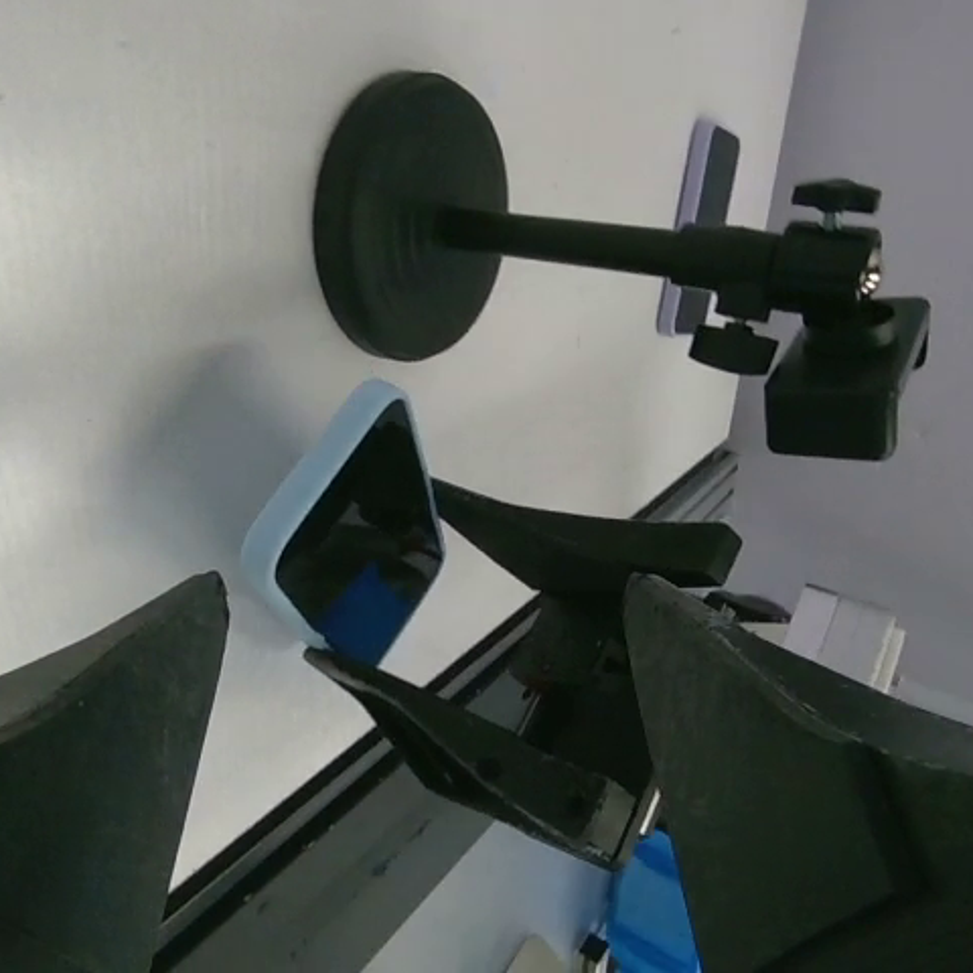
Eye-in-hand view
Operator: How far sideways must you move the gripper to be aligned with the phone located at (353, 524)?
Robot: Left: 24 mm
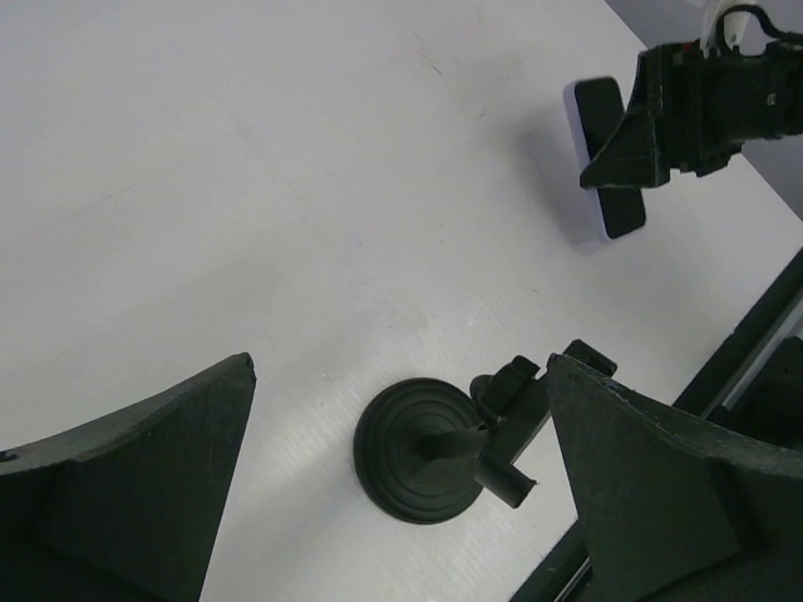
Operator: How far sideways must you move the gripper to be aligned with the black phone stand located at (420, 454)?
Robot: Right: 14 mm
